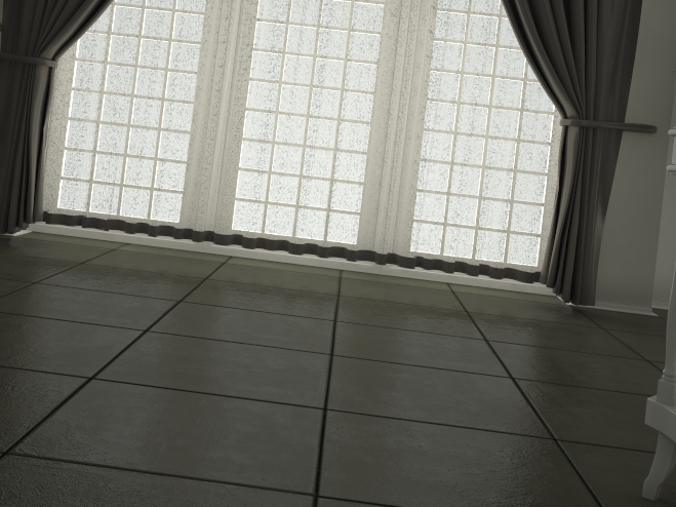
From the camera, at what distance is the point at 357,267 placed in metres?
5.08

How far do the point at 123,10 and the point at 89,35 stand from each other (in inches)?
8.7

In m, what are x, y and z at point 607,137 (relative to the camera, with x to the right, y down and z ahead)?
(1.36, -0.59, 4.57)

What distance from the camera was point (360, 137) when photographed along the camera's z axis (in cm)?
474

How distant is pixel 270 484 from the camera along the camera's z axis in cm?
186

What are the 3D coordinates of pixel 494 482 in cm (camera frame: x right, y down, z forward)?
(33, 48, 204)

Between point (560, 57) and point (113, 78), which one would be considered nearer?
point (560, 57)

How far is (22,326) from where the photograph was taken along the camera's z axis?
2871 millimetres

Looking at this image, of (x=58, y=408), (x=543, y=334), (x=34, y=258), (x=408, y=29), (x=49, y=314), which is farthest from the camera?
(x=408, y=29)

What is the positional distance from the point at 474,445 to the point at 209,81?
3.24 metres

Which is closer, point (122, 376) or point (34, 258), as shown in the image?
point (122, 376)

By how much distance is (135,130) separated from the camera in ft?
15.6

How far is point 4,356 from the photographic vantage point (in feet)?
8.25

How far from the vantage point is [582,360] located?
3.44 m

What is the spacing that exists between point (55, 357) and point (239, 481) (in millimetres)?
942

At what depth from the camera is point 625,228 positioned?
4.79m

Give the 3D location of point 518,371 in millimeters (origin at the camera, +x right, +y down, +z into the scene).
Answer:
(602, 385, 3137)

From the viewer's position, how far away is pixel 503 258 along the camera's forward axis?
15.5 ft

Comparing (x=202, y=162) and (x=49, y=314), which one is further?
(x=202, y=162)

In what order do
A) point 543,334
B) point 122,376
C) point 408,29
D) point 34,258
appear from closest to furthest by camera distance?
point 122,376
point 543,334
point 34,258
point 408,29

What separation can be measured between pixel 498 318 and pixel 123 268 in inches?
67.7

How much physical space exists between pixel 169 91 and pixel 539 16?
1.93 m

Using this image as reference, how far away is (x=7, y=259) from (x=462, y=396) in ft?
7.65
